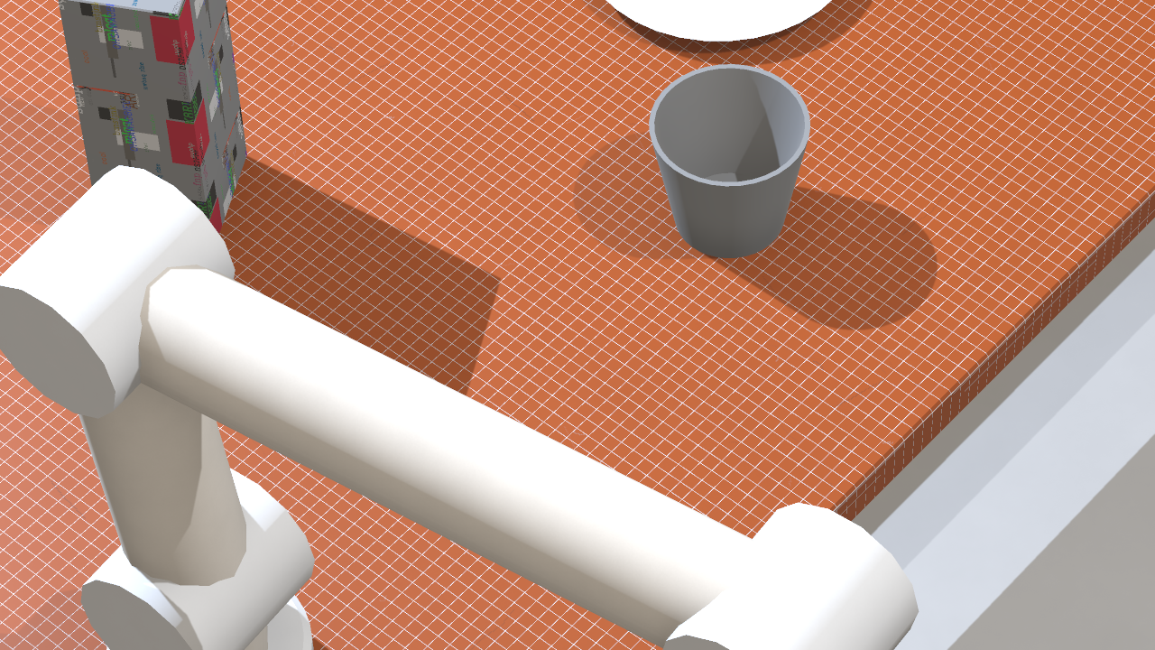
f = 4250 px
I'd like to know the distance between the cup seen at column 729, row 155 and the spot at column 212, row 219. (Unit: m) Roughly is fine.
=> 0.3 metres
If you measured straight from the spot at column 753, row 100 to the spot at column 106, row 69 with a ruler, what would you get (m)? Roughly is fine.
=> 0.4 metres
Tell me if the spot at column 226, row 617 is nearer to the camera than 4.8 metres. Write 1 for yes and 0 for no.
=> 1
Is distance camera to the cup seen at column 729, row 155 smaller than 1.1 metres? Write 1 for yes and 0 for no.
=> 0
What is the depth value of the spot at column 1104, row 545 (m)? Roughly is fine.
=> 3.2 metres
